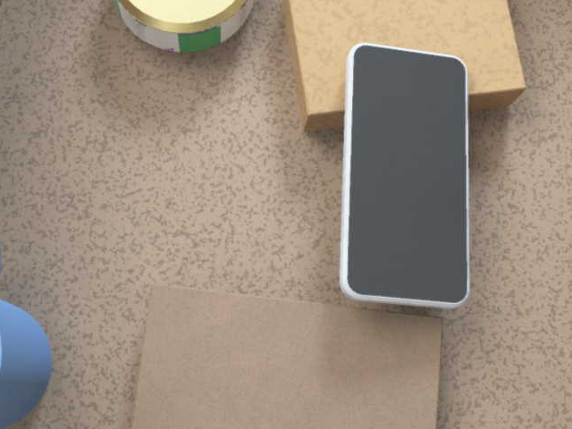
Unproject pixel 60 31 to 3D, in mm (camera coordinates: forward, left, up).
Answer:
(483, 134, 109)

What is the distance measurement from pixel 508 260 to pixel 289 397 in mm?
153

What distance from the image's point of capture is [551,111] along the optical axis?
496mm

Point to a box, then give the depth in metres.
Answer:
(400, 19), 0.469 metres

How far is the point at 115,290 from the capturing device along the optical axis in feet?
1.484

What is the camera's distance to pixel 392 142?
0.435m

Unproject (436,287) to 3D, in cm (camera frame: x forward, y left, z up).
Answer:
(41.9, -7.7, -3.7)

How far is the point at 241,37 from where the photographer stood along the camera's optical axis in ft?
1.611

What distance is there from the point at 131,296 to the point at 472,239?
19.7cm

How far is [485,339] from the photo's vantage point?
18.20 inches

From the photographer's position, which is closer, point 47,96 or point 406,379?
point 406,379

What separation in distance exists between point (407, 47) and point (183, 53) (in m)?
0.132

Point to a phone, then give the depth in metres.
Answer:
[405,178], 0.431 metres

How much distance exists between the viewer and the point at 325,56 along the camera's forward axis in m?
0.461

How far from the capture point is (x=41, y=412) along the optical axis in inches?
17.12

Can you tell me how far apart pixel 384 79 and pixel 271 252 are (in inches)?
4.51

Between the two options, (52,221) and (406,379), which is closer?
(406,379)

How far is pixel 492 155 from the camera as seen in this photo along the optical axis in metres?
0.487
